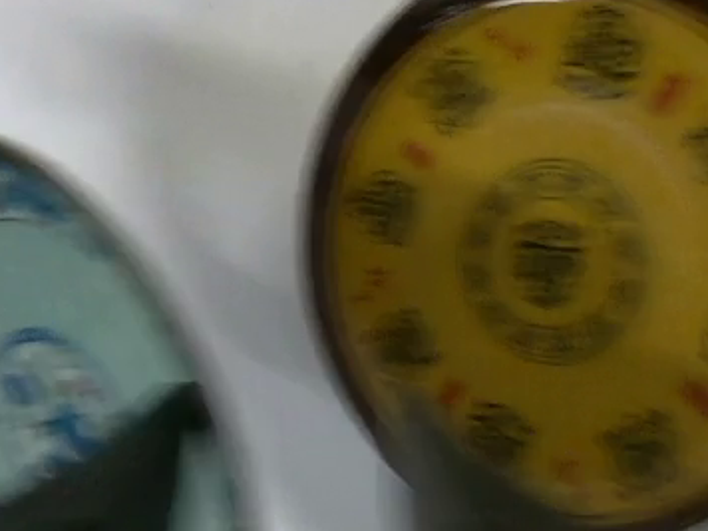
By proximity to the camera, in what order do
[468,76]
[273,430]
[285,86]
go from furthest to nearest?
[273,430] > [285,86] > [468,76]

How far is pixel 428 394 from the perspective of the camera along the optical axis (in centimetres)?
23.8

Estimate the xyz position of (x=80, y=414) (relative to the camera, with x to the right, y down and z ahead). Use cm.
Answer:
(-6.4, 3.5, 17.8)

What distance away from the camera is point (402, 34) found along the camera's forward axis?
22.2 centimetres

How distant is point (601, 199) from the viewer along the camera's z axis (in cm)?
19.9

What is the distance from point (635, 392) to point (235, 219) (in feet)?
0.517

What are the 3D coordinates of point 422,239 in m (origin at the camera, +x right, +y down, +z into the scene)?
(0.020, -0.008, 0.236)

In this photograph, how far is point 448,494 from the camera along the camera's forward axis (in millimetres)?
90

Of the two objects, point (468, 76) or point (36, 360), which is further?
point (468, 76)

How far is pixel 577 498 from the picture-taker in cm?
20.6

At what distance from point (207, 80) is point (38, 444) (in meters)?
0.156

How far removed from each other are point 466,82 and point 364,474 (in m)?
0.133

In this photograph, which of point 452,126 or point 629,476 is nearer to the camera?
point 629,476

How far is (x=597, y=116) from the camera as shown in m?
0.197

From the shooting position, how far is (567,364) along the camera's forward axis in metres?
0.209

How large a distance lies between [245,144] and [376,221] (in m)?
0.070

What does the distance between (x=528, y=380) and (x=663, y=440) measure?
0.128 feet

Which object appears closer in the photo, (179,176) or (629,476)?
(629,476)

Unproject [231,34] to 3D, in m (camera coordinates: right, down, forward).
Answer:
(-0.044, -0.083, 0.284)

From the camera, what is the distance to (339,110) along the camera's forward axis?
23.8cm

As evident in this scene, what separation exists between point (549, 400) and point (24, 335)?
137mm

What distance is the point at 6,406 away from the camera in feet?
0.643

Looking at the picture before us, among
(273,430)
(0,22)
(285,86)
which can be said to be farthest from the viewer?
(0,22)
